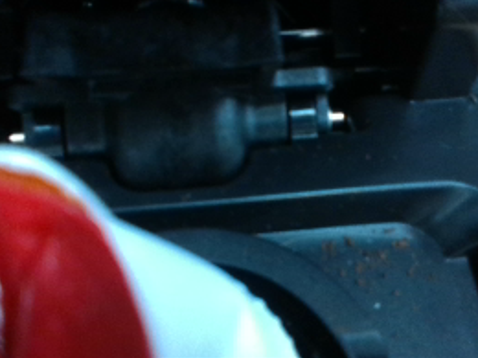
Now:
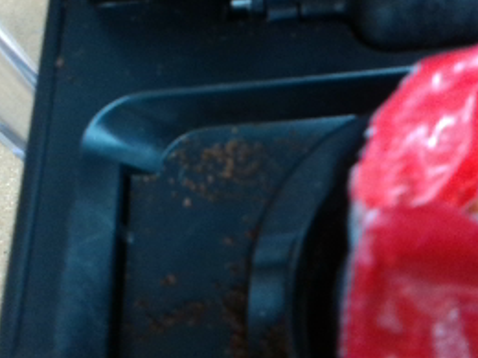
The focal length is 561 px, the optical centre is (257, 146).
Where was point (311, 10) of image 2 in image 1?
[76, 149]
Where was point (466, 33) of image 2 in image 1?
[203, 177]
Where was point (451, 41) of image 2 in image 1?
[191, 182]
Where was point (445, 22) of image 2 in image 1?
[184, 167]
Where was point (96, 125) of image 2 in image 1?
out of view
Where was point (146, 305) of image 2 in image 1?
out of view
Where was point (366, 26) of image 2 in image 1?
[120, 167]
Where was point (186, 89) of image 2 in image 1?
out of view
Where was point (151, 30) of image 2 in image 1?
out of view
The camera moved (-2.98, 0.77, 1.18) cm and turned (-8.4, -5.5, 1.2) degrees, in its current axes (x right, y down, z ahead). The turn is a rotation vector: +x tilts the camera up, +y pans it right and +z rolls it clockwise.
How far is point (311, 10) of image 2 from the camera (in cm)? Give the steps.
In image 1: (76, 149)
Lens distortion: small
With the camera's turn undone = (76, 149) rotated by (8.4, 5.5, -1.2) degrees = (132, 70)
Disparity in x = 132 − 311 = -179 px
Pixels from centre = 132 − 257 = -125 px
Depth = (focal length × move right − pixels from centre × move ahead) / disparity = (561 × (-2.98) − (-125) × 1.18) / (-179) = (-1671.78 − (-147.5)) / (-179) = -1524.28 / (-179) = 8.5 cm
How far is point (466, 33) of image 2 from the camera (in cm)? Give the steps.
In image 1: (203, 177)
Lens distortion: small
With the camera's turn undone = (203, 177) rotated by (8.4, 5.5, -1.2) degrees = (257, 95)
Disparity in x = 257 − 466 = -209 px
Pixels from centre = 257 − 257 = 0 px
Depth = (focal length × move right − pixels from centre × move ahead) / disparity = (561 × (-2.98) − 0 × 1.18) / (-209) = (-1671.78 − 0) / (-209) = -1671.78 / (-209) = 8.0 cm
